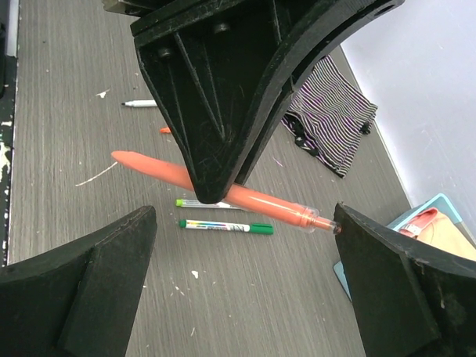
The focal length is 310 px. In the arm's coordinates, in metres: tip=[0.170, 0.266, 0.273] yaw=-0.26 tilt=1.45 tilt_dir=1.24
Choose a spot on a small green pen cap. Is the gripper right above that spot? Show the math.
Small green pen cap: at (256, 228)
Going straight down, the gripper lands at: (241, 209)
Offset right in the image ~ 0.154 m
Offset up in the image ~ 0.102 m, after correcting for the viewing angle (in raw pixels, the point is below the landing spot)
Image right, in the arm's axes = (cos(yaw), sin(yaw)) = (cos(-0.26), sin(-0.26)) = (0.966, -0.257)
Image up, in the arm's axes = (-sin(yaw), cos(yaw)) = (0.257, 0.966)
Move = offset right * image right + offset up * image up = 0.154 * (0.966, -0.257) + 0.102 * (0.257, 0.966) = (0.175, 0.059) m
Goal = tip + move = (0.170, 0.266) + (0.175, 0.059) = (0.345, 0.325) m
Distance to move = sqrt(0.175**2 + 0.059**2) = 0.185 m
Lined up (within 0.02 m)? 0.185 >= 0.02, so no
